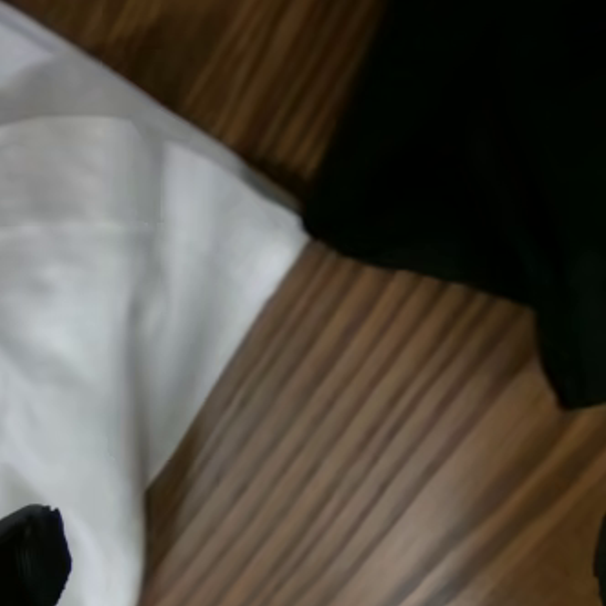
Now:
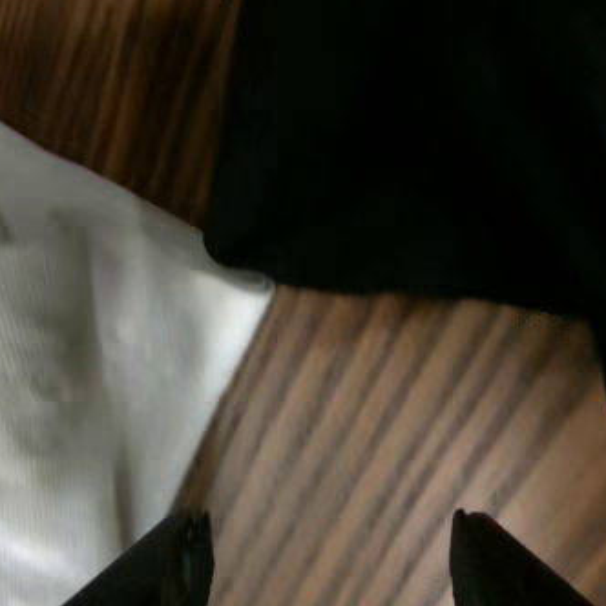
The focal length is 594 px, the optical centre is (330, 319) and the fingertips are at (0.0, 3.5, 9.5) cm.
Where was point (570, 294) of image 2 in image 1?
[521, 287]
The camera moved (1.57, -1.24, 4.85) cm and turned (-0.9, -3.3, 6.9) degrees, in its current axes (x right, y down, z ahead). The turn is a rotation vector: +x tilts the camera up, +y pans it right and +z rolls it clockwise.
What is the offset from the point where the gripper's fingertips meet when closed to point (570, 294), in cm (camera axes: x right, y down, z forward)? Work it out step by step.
Match in image 1: (521, 287)
Lens distortion: small
With the camera's turn undone = (521, 287) rotated by (0.9, 3.3, -6.9) degrees = (554, 252)
Disparity in y = 252 - 294 = -42 px
Pixels from centre = 252 - 319 = -67 px
Depth = (focal length * move down - pixels from centre * move ahead) / disparity = (594 * (-1.24) - (-67) * 4.85) / (-42) = (-736.56 - (-324.95)) / (-42) = -411.61 / (-42) = 9.8 cm
Right of the camera = (x - centre x) * depth / focal length = (570 - 330) * 9.8 / 594 = 4.0 cm
Down from the camera = (y - centre y) * depth / focal length = (294 - 319) * 9.8 / 594 = -0.4 cm
Offset = (right, down, depth) - fingertips = (4.0, -0.4, 9.8) - (0.0, 3.5, 9.5) = (4.0, -3.9, 0.3) cm
Between the fingers? no
